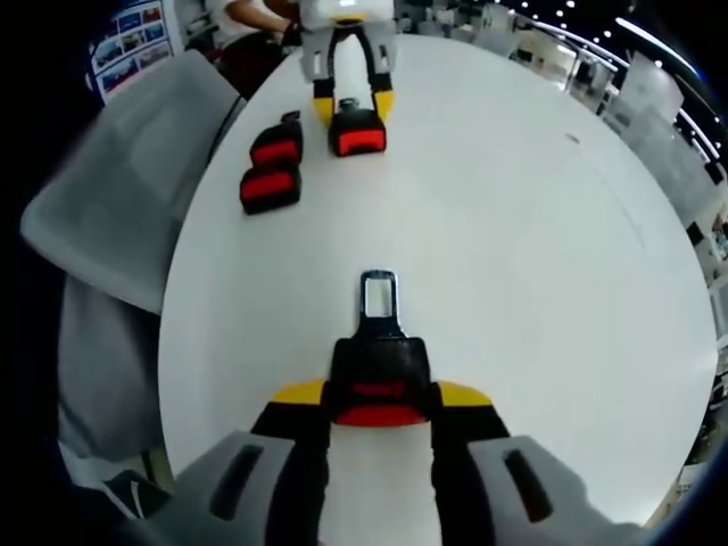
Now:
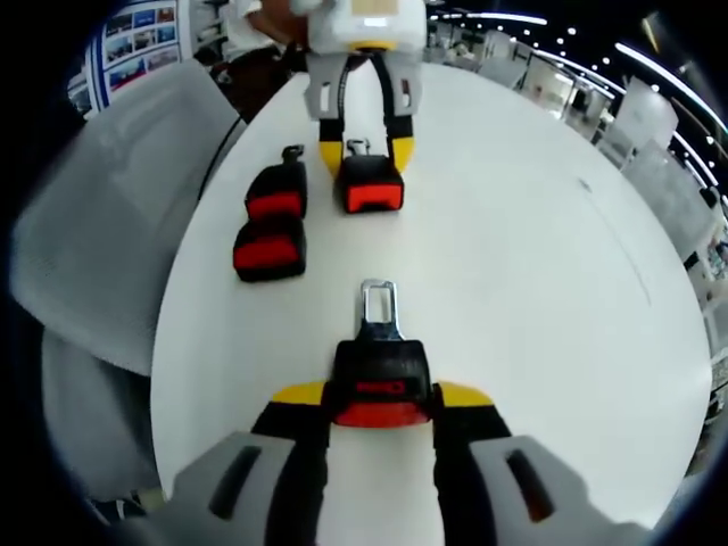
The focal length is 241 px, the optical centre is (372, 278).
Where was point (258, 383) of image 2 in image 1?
[256, 293]
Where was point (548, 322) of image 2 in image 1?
[529, 244]
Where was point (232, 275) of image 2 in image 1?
[238, 212]
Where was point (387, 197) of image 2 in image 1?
[372, 140]
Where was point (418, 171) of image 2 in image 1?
[403, 123]
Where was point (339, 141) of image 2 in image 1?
[331, 97]
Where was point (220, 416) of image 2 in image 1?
[220, 329]
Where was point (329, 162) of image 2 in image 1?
[322, 115]
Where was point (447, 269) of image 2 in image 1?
[426, 194]
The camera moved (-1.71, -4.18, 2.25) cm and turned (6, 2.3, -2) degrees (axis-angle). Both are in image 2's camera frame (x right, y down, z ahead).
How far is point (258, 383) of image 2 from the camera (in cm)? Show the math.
Same point in image 1: (256, 293)
Lens distortion: too large to triangulate
Depth ~ 12.7 cm
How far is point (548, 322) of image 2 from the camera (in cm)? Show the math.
Same point in image 1: (529, 244)
Lens distortion: too large to triangulate
Depth ~ 15.4 cm
